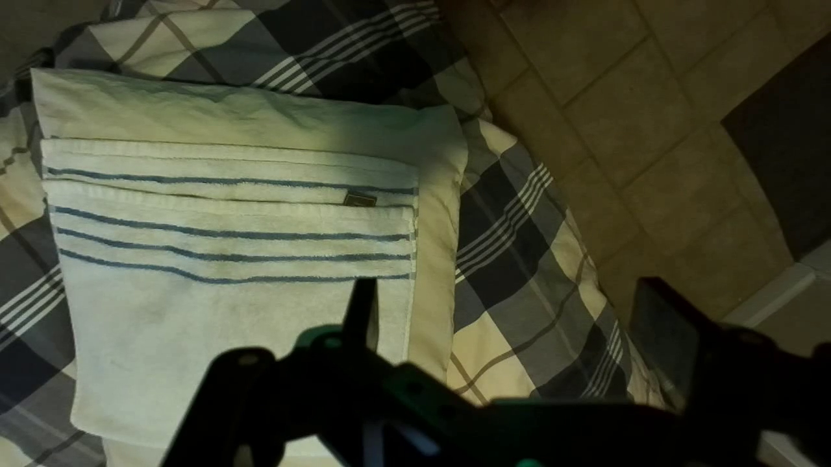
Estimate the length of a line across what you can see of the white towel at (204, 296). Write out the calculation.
Physical size ≈ 37.7 cm
Endpoints: (66, 292), (411, 302)
Size in the image = √((411 - 66)² + (302 - 292)²) = 345 px
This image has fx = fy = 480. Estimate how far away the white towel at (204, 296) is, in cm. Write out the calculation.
Distance from the camera = focal length · physical size / size in the image = 480 · 37.7 / 345 = 52.5 cm
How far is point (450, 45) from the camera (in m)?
0.698
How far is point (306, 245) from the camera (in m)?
0.488
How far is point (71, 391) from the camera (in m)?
0.588
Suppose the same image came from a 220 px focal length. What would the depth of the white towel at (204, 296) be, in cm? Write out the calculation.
Distance from the camera = focal length · physical size / size in the image = 220 · 37.7 / 345 = 24.0 cm
